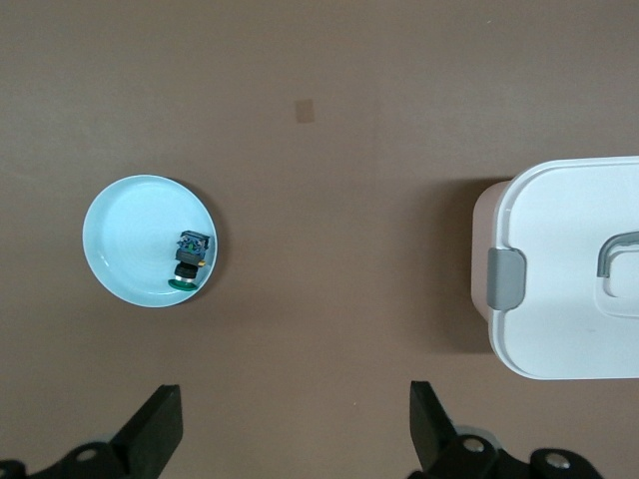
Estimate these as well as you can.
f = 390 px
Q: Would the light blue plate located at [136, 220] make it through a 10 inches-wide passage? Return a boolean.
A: true
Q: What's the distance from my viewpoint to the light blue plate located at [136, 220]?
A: 543 millimeters
